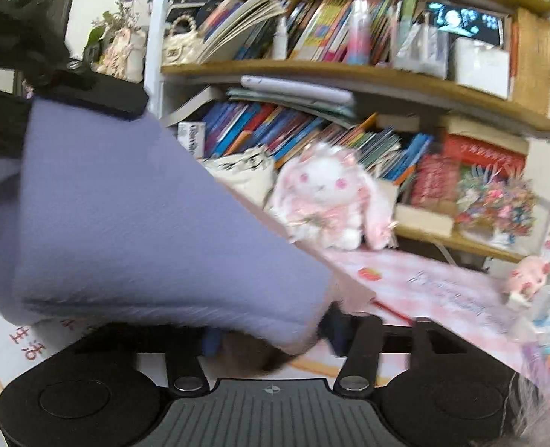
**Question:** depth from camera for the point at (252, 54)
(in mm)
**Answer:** 575 millimetres

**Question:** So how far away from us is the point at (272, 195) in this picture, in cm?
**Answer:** 54 centimetres

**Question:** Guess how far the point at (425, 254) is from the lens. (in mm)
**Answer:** 516 millimetres

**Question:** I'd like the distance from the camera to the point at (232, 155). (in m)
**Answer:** 0.63 metres

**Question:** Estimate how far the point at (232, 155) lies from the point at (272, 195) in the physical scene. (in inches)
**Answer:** 7 inches

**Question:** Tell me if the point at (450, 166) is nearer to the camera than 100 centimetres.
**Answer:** yep

